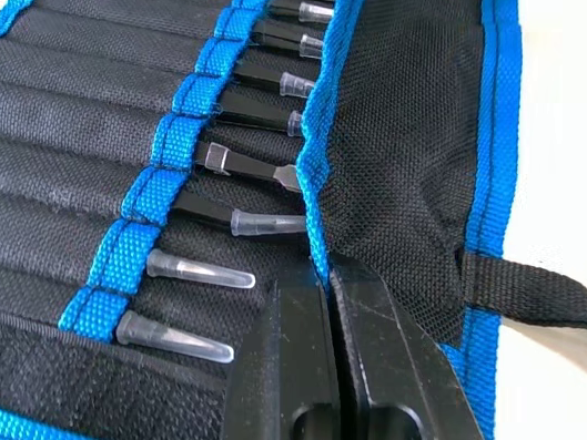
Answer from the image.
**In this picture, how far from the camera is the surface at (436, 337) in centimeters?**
9.6 centimetres

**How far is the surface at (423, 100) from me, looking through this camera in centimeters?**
12.9 centimetres

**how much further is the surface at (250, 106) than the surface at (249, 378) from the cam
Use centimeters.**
6.2 centimetres

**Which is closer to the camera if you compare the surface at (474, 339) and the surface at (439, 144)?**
The surface at (474, 339)

